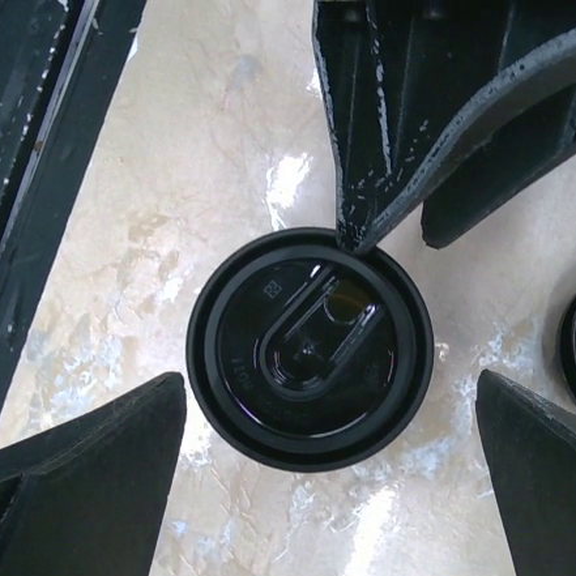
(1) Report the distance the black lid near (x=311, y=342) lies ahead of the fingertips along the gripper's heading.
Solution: 0.9 inches
